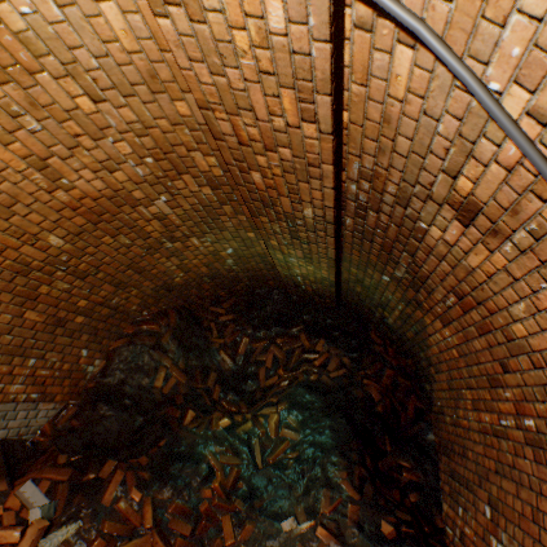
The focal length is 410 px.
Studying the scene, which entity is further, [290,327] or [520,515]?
[290,327]

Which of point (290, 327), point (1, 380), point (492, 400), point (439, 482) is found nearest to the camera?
point (492, 400)

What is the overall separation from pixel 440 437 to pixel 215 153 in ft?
14.3

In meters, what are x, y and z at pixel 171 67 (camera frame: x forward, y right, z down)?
(2.24, -0.56, -1.14)

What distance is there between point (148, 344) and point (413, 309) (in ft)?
11.5

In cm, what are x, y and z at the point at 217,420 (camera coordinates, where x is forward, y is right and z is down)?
(510, -67, 177)

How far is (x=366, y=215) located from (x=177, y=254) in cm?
255

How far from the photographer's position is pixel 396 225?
2.97 metres

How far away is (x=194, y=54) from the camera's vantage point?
195 centimetres

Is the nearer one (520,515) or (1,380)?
(520,515)

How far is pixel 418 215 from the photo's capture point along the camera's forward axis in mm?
2603

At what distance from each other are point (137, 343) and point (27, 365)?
1.50m

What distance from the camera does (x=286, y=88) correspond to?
196 cm

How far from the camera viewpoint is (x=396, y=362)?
5988 millimetres

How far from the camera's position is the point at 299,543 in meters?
3.84

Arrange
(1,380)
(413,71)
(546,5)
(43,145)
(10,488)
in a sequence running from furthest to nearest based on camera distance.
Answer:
1. (1,380)
2. (10,488)
3. (43,145)
4. (413,71)
5. (546,5)

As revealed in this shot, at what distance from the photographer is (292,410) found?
5.41m

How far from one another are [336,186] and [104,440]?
155 inches

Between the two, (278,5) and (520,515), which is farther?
(520,515)

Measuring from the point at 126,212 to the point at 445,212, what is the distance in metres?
2.73

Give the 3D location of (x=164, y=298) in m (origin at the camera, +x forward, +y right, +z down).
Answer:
(5.84, -1.52, 0.33)

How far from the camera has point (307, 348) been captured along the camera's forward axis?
20.8 ft

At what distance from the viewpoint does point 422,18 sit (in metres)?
1.41
